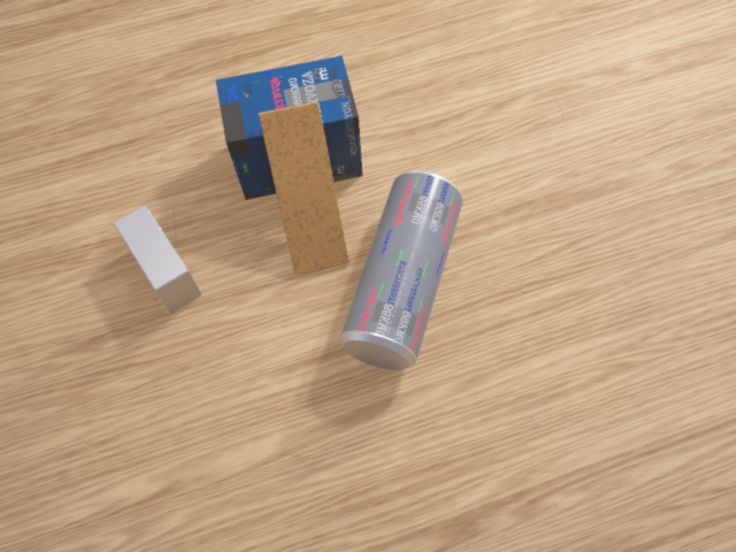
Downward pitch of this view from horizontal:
64 degrees
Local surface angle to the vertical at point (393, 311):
78 degrees
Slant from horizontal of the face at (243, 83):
0 degrees
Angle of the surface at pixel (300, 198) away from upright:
44 degrees
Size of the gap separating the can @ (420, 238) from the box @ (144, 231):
11.1 centimeters
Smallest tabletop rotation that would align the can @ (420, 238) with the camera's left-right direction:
73 degrees
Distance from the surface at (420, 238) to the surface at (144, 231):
19.3 centimeters
